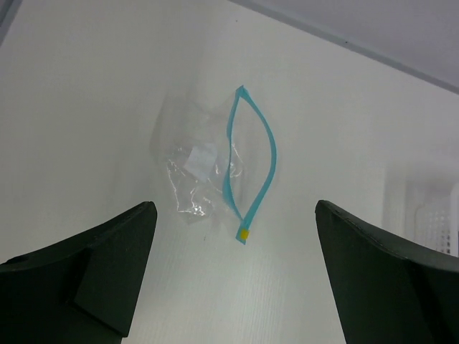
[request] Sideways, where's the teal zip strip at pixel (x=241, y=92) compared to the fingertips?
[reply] Roughly 10 mm right for the teal zip strip.
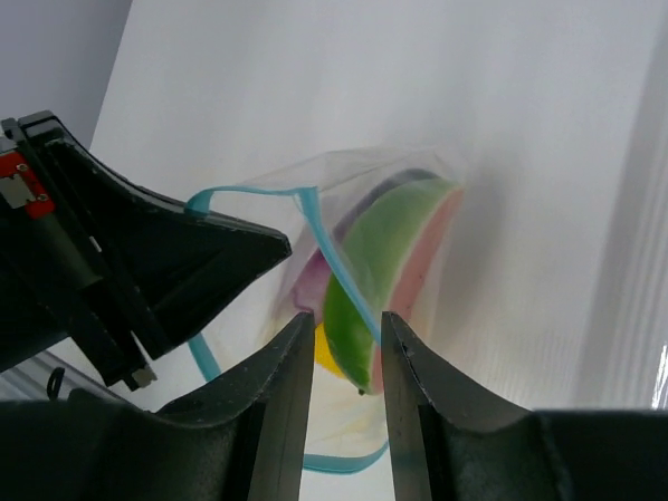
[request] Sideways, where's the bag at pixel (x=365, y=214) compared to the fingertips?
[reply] Roughly 9 mm right for the bag at pixel (x=365, y=214).
